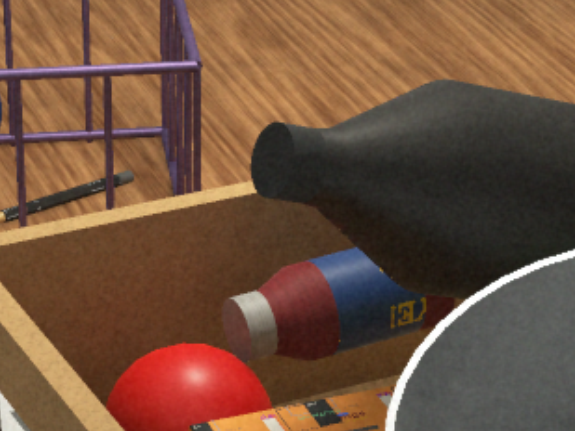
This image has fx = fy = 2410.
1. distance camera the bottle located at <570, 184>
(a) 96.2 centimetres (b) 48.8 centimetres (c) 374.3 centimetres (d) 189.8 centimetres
(a) 96.2 centimetres
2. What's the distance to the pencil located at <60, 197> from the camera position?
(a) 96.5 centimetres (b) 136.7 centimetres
(b) 136.7 centimetres
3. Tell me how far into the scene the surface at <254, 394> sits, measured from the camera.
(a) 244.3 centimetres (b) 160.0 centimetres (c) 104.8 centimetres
(c) 104.8 centimetres
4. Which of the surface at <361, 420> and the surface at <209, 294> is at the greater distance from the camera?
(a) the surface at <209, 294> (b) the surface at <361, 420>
(a) the surface at <209, 294>
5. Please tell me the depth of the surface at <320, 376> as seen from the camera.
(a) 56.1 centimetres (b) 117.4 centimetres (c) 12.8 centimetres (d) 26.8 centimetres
(b) 117.4 centimetres
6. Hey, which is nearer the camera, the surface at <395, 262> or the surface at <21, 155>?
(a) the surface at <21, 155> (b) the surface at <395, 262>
(b) the surface at <395, 262>
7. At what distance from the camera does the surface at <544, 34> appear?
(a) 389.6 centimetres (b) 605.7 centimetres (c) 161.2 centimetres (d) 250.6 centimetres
(c) 161.2 centimetres
